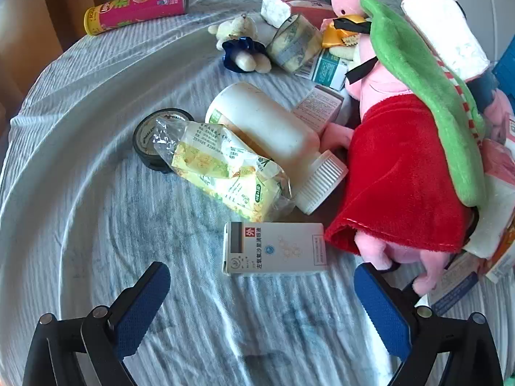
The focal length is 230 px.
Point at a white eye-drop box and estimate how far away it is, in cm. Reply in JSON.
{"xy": [253, 248], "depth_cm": 12.8}
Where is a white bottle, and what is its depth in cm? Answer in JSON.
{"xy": [270, 129], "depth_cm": 13.8}
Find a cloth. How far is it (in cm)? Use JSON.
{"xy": [399, 195], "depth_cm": 9.6}
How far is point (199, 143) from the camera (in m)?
0.129
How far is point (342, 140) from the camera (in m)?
0.163
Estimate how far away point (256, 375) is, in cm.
12.0
